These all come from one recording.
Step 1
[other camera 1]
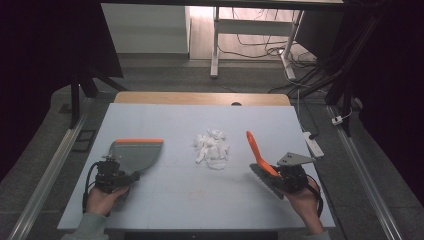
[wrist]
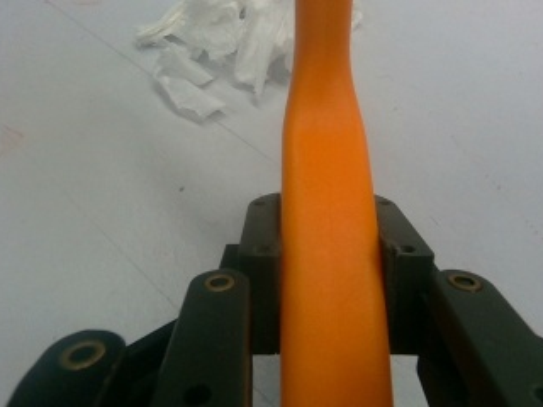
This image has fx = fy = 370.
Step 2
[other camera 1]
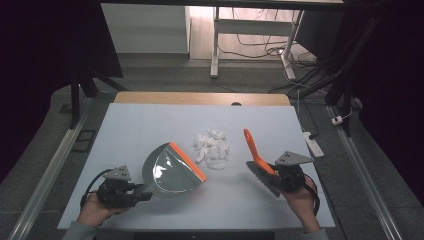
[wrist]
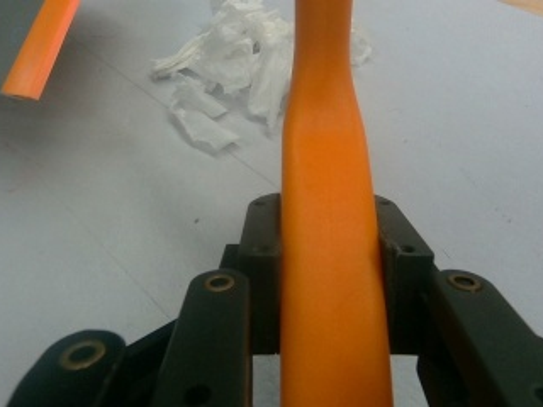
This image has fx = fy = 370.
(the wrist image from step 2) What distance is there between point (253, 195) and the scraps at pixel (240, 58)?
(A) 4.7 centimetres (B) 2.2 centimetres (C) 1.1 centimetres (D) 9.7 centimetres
D
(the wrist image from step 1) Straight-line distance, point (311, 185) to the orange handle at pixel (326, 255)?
1.8 centimetres.
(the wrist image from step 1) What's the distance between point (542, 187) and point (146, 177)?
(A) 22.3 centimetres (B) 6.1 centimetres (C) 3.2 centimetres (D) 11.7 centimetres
A
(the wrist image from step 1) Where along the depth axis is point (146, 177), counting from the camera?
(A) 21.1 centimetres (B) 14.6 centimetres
A
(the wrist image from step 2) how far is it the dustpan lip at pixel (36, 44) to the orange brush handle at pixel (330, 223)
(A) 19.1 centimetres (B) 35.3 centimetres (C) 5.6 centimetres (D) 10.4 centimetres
A
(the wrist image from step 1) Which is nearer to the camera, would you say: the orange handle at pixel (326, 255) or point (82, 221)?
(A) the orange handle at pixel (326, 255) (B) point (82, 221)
A
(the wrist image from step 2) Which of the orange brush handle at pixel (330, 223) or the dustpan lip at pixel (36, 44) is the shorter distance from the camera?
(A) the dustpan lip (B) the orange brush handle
B
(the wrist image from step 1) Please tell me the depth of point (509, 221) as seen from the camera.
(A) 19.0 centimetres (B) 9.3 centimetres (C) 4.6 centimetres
A
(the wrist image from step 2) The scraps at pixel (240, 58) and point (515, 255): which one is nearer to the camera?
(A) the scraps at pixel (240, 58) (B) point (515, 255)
B
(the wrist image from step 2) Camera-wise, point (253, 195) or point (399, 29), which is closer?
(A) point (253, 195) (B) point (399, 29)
A
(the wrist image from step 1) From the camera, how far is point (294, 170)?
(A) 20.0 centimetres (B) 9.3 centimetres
B
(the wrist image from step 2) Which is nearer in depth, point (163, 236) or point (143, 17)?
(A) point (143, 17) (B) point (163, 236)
B
